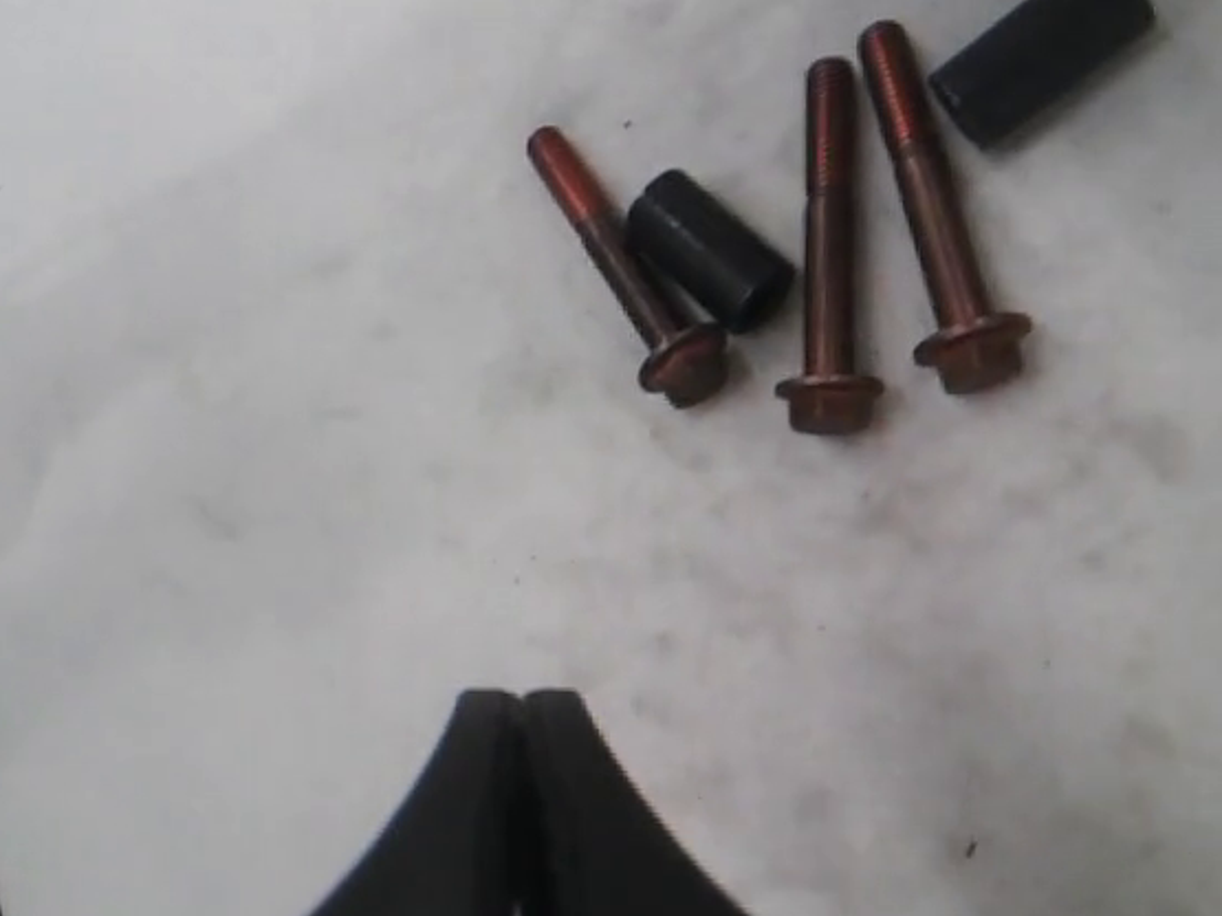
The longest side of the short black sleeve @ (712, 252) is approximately 3.6 cm.
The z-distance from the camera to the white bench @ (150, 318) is 30.5 cm.
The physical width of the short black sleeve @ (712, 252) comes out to 1.7 cm.
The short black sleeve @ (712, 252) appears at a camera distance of 21.1 cm.
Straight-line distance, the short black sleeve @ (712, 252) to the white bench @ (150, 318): 17.0 cm.
